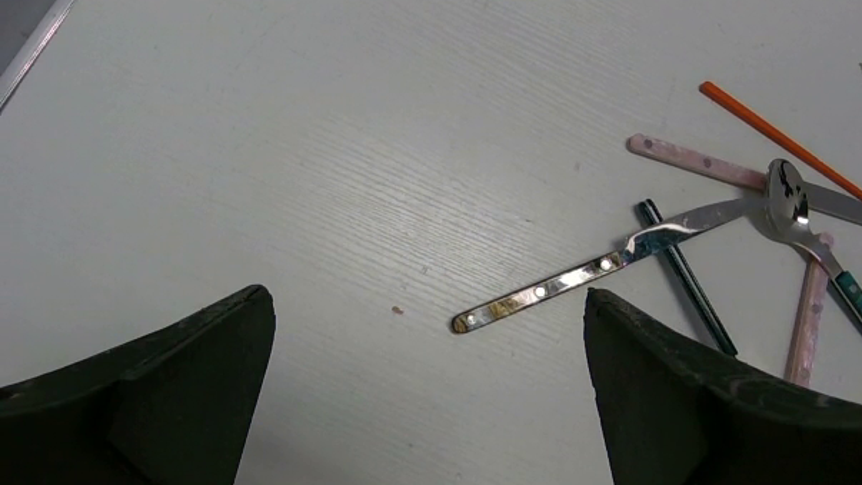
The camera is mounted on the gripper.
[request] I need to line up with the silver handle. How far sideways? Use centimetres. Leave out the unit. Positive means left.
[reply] -7.4
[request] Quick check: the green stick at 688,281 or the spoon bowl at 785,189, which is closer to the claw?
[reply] green stick
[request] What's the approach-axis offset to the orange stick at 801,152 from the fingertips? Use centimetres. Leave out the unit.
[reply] 22.6
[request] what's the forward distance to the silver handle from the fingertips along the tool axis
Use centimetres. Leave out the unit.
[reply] 11.8
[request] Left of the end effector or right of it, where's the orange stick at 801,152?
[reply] right
